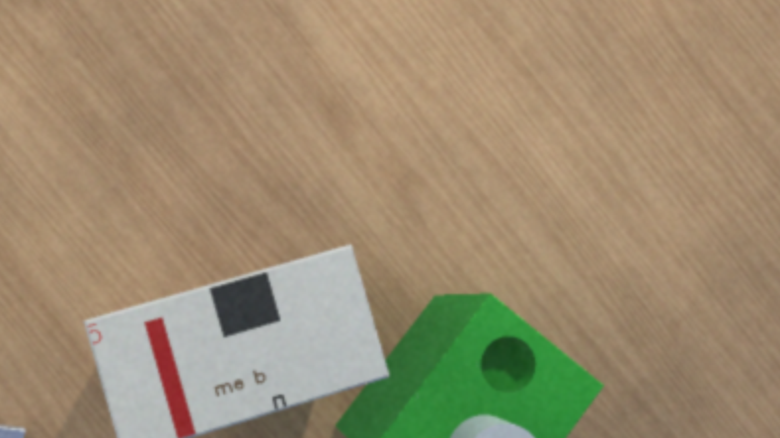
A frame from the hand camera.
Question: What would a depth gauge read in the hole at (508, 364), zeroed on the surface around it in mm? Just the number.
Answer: 12

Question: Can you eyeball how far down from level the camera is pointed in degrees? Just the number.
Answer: 77

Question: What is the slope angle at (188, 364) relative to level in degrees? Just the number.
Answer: 0

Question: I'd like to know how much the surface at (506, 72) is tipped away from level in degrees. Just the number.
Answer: 0

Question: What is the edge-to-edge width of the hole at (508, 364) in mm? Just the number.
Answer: 20

